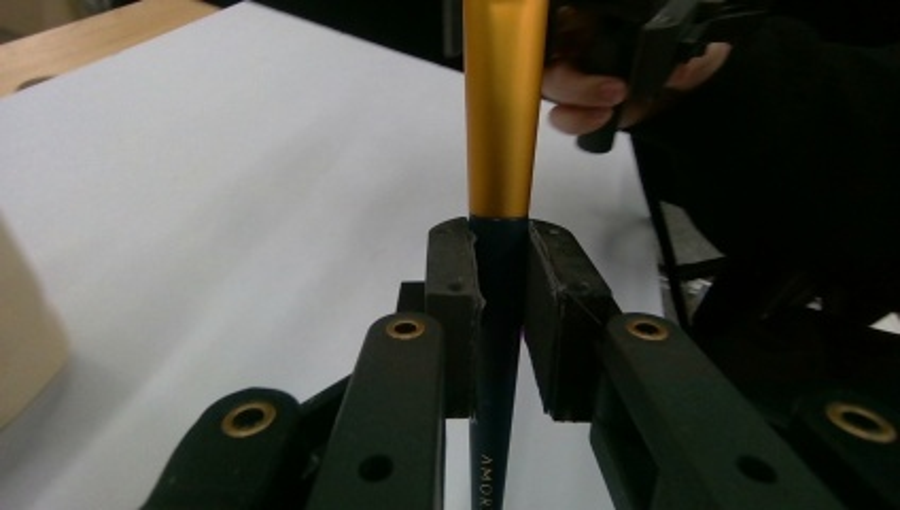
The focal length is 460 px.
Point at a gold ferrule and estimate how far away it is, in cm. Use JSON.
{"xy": [504, 24], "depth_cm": 7.5}
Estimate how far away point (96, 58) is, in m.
0.43
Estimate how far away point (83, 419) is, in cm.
19.9
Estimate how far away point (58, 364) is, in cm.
20.2
